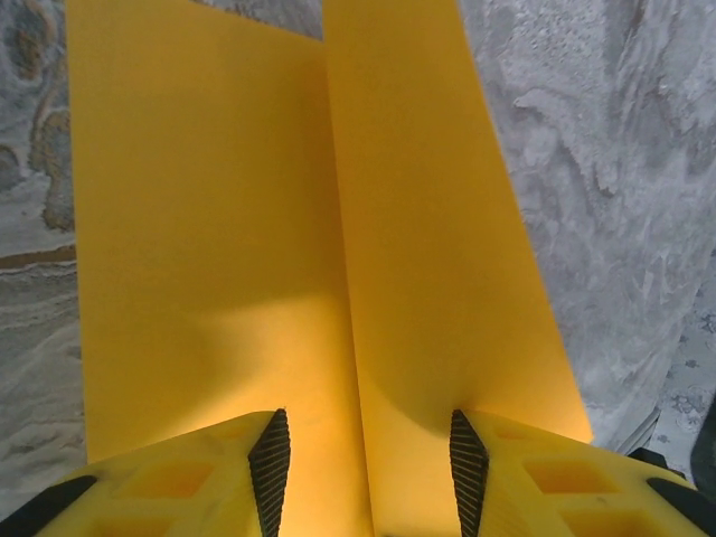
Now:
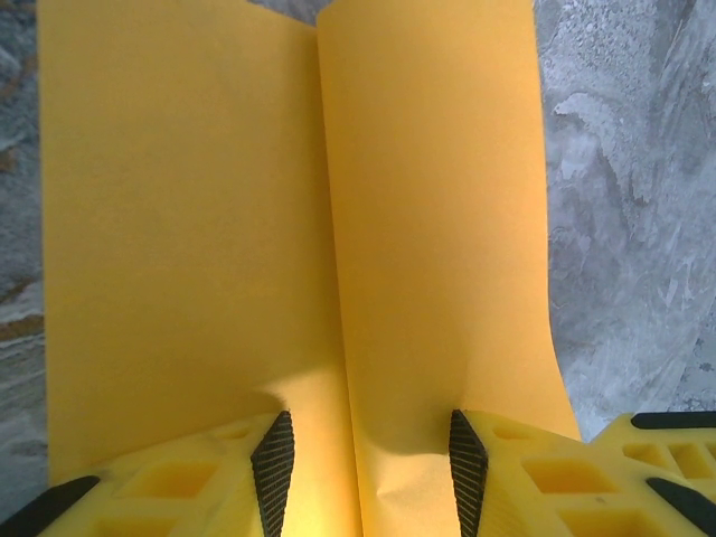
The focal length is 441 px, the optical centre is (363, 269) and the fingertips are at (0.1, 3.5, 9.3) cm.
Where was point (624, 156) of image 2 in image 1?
[586, 148]
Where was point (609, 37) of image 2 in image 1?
[561, 41]
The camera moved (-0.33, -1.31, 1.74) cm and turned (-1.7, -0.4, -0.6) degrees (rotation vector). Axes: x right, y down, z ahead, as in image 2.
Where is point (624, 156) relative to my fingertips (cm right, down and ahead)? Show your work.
Match in image 1: (586, 148)
Lens distortion: small
With the camera's turn undone = (586, 148) rotated by (1.7, 0.4, 0.6) degrees = (593, 136)
Parallax in x = 593 − 624 = -31 px
Pixels from centre = 593 − 363 = 230 px
Depth = (focal length × move right − pixels from centre × move ahead) ÷ parallax = (441 × (-0.33) − 230 × 1.74) ÷ (-31) = (-145.53 − 400.2) ÷ (-31) = -545.73 ÷ (-31) = 17.6 cm
Right of the camera ≈ 10.6 cm
Down from the camera ≈ -4.6 cm
Offset = (right, down, depth) − fingertips = (10.6, -4.6, 17.6) − (0.1, 3.5, 9.3) = (10.5, -8.1, 8.3) cm
If I closed now, would that point be between the fingertips? no
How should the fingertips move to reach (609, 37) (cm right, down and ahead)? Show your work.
Match in image 1: (561, 41)
Lens distortion: small
With the camera's turn undone = (561, 41) rotated by (1.7, 0.4, 0.6) degrees = (570, 26)
Parallax in x = 570 − 609 = -39 px
Pixels from centre = 570 − 363 = 207 px
Depth = (focal length × move right − pixels from centre × move ahead) ÷ parallax = (441 × (-0.33) − 207 × 1.74) ÷ (-39) = (-145.53 − 360.18) ÷ (-39) = -505.71 ÷ (-39) = 13.0 cm
Right of the camera ≈ 7.4 cm
Down from the camera ≈ -6.9 cm
Offset = (right, down, depth) − fingertips = (7.4, -6.9, 13.0) − (0.1, 3.5, 9.3) = (7.3, -10.4, 3.7) cm
If I closed now, would that point be between the fingertips? no
